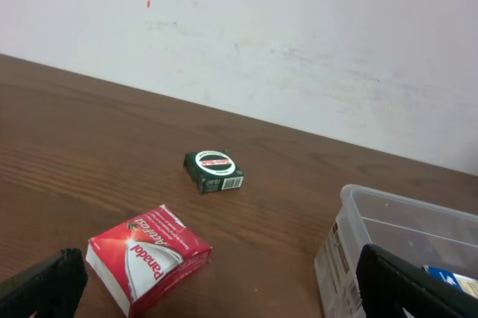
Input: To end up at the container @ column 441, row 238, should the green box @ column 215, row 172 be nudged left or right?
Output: right
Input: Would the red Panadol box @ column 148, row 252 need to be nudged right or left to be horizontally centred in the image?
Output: right
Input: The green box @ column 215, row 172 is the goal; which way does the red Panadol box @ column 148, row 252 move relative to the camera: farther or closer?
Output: farther
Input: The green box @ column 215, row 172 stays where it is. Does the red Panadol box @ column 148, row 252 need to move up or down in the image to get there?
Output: up
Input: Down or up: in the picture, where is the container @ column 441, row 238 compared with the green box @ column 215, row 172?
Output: down
